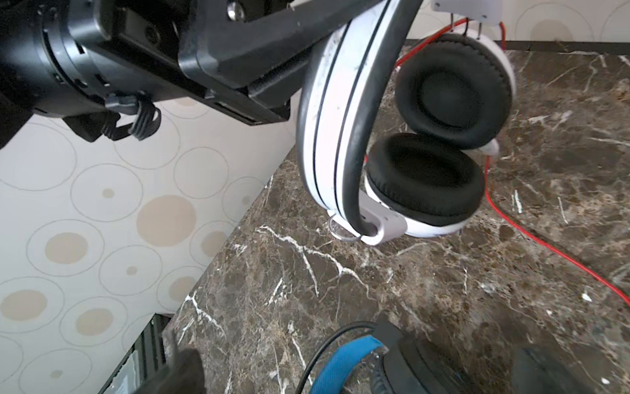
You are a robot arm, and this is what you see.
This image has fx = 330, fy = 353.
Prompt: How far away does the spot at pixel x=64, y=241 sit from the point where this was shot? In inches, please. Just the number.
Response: 25.7

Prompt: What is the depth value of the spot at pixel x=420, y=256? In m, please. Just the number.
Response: 0.375

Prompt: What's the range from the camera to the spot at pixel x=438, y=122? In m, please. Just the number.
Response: 0.254

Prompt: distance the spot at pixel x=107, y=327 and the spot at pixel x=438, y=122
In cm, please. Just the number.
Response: 76.4

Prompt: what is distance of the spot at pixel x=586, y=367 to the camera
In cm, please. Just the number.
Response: 23.1

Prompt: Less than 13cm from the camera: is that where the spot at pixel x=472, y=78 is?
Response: no

